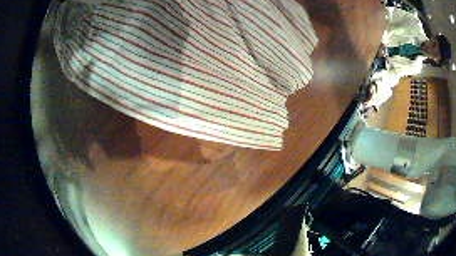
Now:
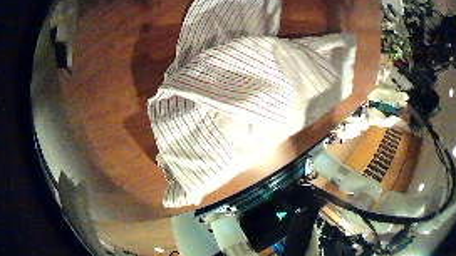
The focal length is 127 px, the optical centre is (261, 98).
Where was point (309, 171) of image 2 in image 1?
[350, 165]
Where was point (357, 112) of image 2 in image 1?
[382, 65]
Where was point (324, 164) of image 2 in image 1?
[371, 149]
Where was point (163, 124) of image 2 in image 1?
moved
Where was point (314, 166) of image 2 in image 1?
[356, 157]
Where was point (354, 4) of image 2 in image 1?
out of view
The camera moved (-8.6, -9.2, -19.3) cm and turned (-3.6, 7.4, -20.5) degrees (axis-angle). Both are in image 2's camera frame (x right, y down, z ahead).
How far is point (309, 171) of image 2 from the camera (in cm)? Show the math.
Same point in image 1: (350, 165)
Lens distortion: too large to triangulate
Depth by eye ≈ 50.4 cm
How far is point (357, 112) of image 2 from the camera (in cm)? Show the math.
Same point in image 1: (382, 65)
Lens distortion: too large to triangulate
Depth by eye ≈ 86.6 cm
